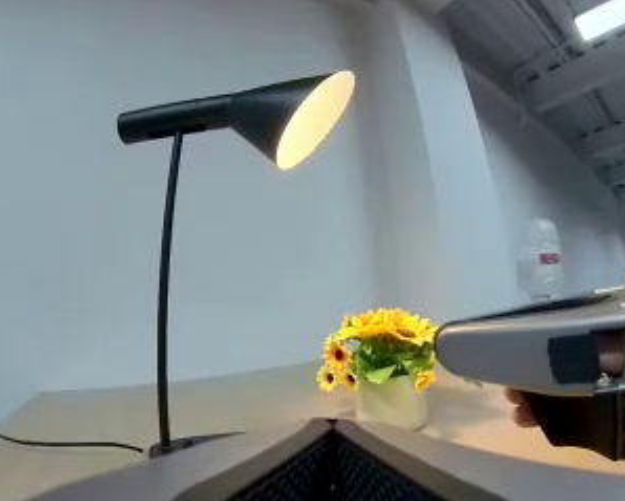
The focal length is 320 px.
Question: If I'm looking through this camera, how far away is the surface at (338, 458)? (in centimeters) Tell me briefly.
Answer: Roughly 9.5 centimeters from the viewpoint.

Question: I'm trying to figure out how much farther back the surface at (194, 372) is than the shade at (300, 116). Any idea? (in centimeters) Tell me briefly.
Answer: About 51.9 centimeters further away.

Question: Checking: how far is the surface at (405, 177) from the surface at (569, 271)? (in centimeters) Tell me briefly.
Answer: 282.1 centimeters

Question: Is the surface at (405, 177) in front of the surface at (108, 95), as seen from the camera?
Answer: nope

Question: Range to the surface at (609, 317)? (in centimeters) Tell me briefly.
Answer: Maybe 9.3 centimeters.

Question: So how far away from us is the surface at (569, 271) in this picture? (in centimeters) Tell me briefly.
Answer: It's 285.8 centimeters away.

